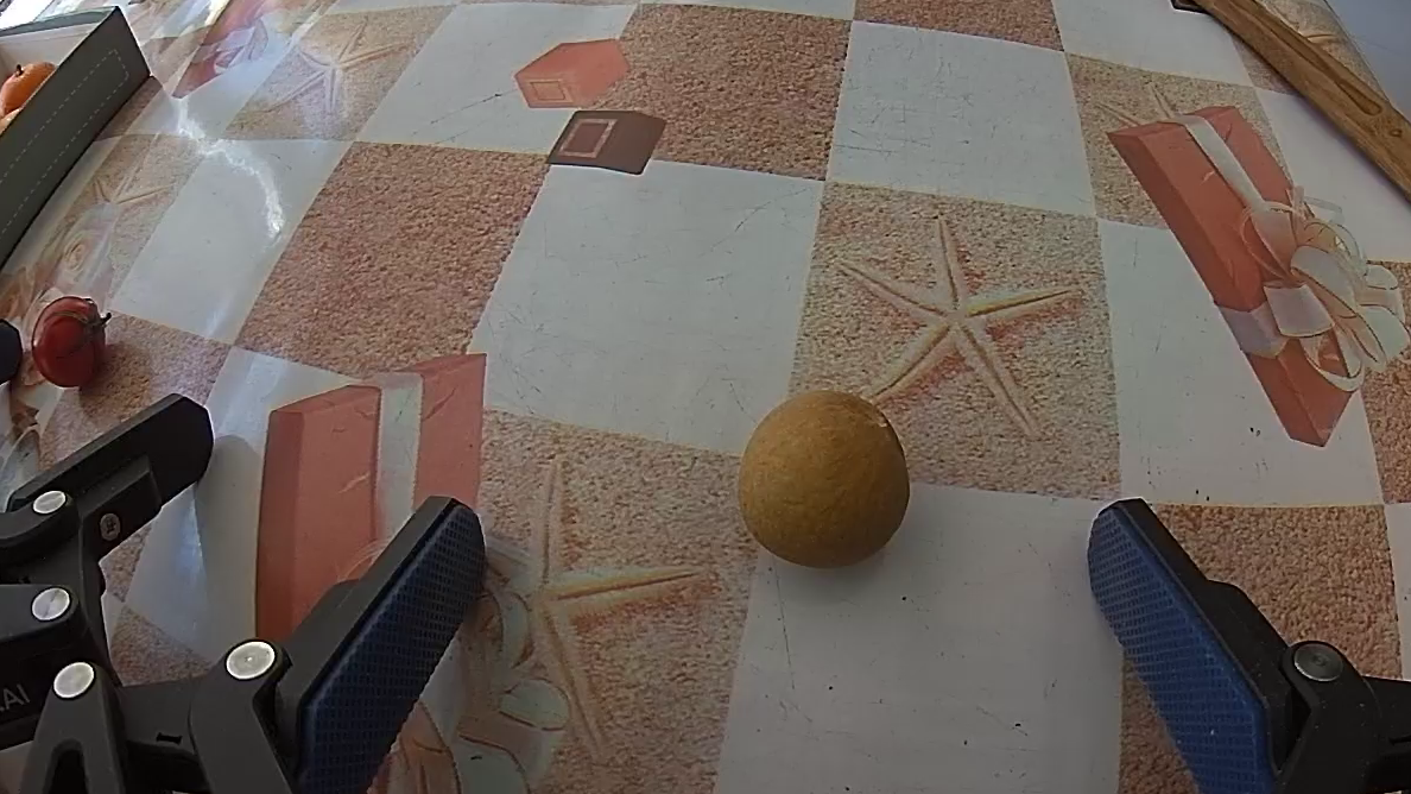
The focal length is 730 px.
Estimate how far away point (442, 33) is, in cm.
19.9
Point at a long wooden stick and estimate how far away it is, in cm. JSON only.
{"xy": [1354, 106], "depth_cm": 16.5}
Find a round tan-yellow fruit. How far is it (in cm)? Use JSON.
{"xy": [820, 477], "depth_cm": 9.7}
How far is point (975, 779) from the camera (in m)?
0.09
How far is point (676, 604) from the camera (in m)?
0.11
